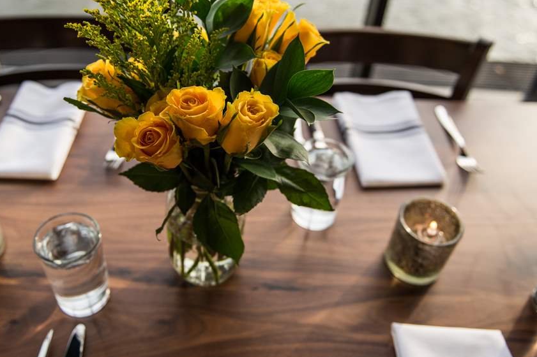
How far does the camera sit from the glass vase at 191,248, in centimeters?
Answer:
71.6 centimeters
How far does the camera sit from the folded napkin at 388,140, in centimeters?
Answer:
92.9 centimeters
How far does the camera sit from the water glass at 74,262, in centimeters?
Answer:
67.4 centimeters
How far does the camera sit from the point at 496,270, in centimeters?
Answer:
77.7 centimeters
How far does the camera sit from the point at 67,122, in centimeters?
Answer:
93.0 centimeters
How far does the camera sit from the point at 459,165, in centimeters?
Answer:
89.6 centimeters
